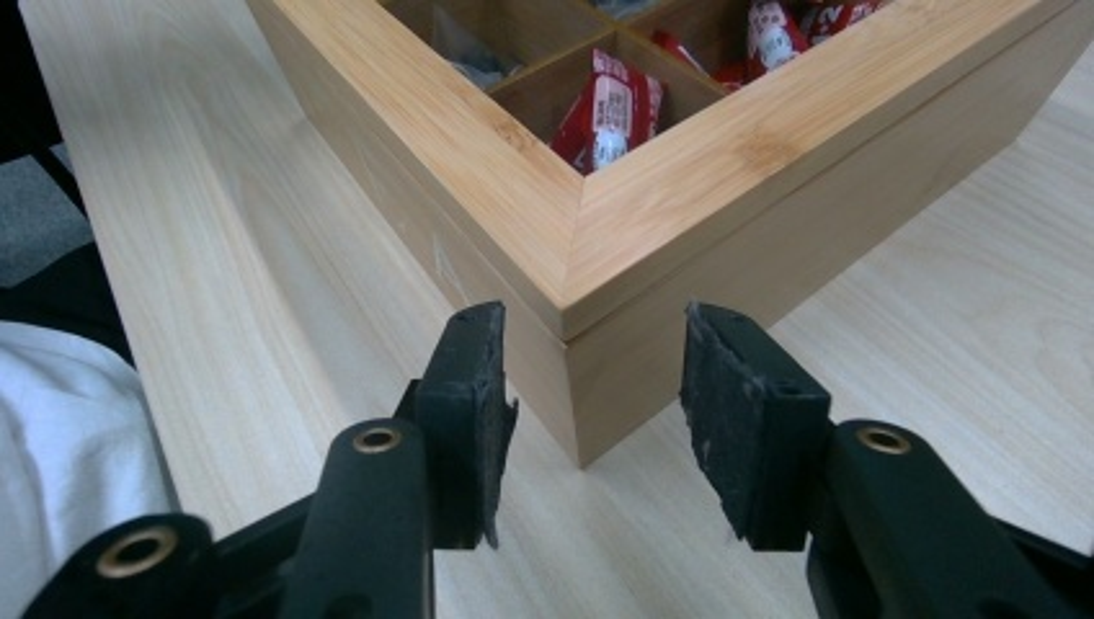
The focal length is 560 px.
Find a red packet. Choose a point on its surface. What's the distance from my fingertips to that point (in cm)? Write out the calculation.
Where the fingertips would meet: pixel (589, 352), depth ≈ 11.2 cm
Red packet: pixel (777, 42), depth ≈ 16.1 cm
Forward = object depth − fingertip depth = 16.1 − 11.2 = 4.9 cm
Right of the fingertips ≈ 5.8 cm
Down from the fingertips ≈ -8.6 cm
Distance = √(forward² + right² + down²) = √(4.9² + 5.8² + (-8.6)²) = 11.5 cm
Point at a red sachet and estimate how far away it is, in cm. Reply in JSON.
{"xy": [610, 122], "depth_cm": 14.3}
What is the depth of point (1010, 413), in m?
0.168
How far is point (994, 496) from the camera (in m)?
0.156
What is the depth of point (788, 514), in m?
0.076
